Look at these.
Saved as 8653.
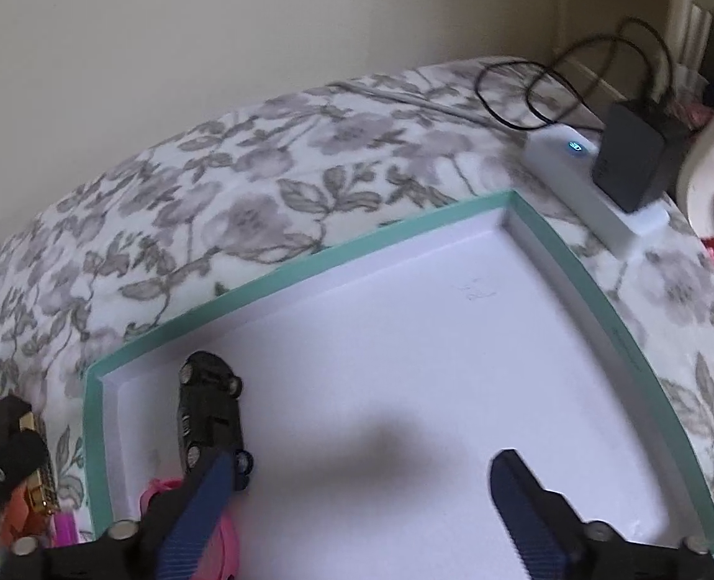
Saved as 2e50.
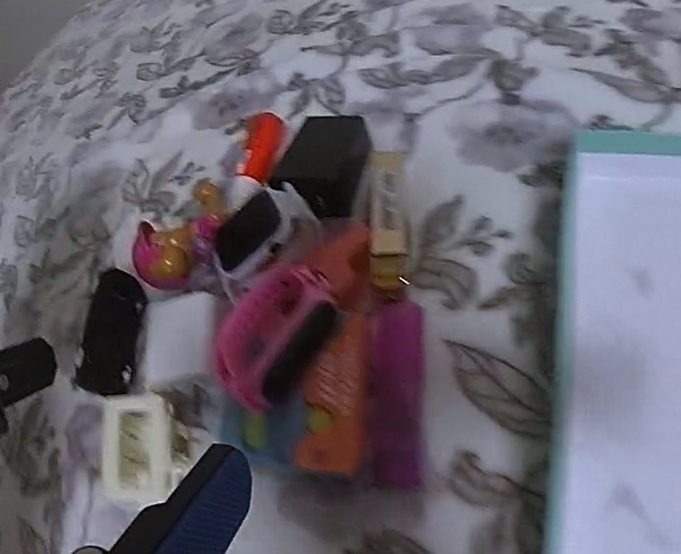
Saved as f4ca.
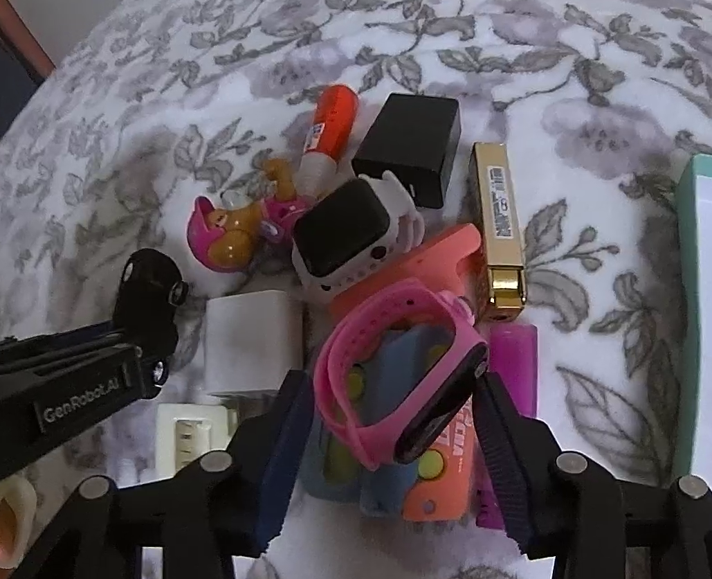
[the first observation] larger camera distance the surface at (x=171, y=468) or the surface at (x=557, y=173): surface at (x=557, y=173)
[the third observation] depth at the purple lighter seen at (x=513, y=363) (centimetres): 15
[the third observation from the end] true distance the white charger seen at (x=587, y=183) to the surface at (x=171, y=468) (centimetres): 31
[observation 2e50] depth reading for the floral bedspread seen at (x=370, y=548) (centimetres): 19
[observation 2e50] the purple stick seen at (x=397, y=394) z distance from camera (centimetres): 21
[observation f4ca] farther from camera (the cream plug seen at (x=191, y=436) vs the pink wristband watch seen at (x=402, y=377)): cream plug
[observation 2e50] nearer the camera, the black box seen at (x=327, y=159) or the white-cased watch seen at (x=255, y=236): white-cased watch
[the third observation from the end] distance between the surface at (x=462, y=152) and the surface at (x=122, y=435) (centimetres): 32
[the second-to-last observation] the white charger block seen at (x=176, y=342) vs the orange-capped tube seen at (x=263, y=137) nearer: white charger block
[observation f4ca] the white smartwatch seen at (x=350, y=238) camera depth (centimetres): 15
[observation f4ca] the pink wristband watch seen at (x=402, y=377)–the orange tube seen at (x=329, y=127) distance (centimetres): 14
